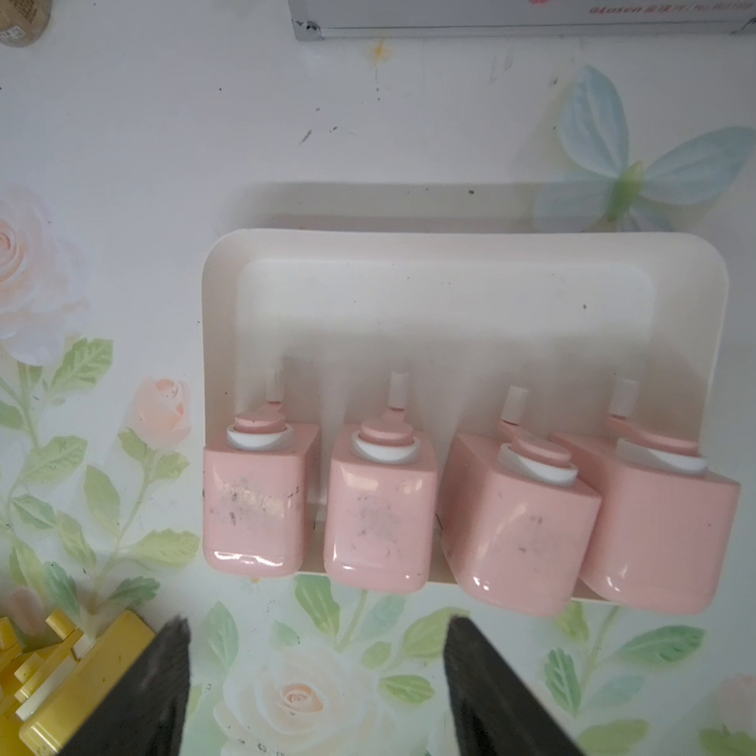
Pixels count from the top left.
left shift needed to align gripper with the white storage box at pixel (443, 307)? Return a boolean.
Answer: False
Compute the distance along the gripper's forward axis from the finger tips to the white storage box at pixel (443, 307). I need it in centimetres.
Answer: 19.8
